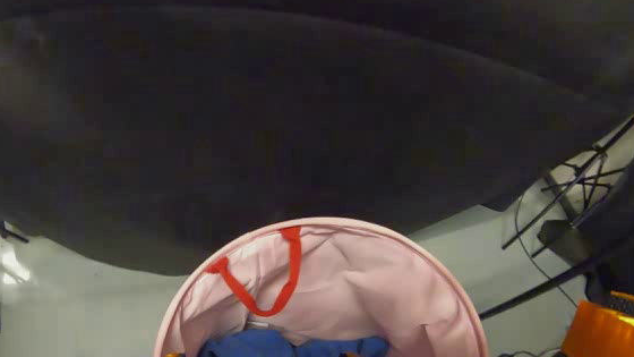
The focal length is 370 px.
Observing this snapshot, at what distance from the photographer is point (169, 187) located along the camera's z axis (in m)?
0.546

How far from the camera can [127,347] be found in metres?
0.653

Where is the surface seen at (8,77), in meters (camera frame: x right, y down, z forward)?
(-0.395, -0.170, 0.331)

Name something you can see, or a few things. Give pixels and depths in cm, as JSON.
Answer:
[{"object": "laundry hamper", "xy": [447, 320], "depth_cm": 40.5}, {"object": "red loop handle", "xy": [266, 280], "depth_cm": 43.5}]

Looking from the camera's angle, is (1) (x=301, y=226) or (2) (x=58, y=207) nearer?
(1) (x=301, y=226)

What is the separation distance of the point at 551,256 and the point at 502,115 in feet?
3.084

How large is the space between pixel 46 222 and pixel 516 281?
126.8cm

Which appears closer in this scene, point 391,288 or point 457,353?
point 457,353

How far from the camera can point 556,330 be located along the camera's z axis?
0.926m

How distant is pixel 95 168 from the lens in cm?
49.2

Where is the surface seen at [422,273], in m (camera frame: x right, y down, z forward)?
(0.138, 0.133, 0.432)

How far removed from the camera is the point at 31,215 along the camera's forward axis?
0.532 metres

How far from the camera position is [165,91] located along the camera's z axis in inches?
16.73

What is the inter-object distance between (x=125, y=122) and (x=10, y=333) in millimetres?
705

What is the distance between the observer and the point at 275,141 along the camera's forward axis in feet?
1.592

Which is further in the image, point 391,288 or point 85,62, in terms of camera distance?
point 391,288

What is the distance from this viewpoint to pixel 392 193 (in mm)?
577

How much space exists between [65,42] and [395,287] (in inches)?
22.19
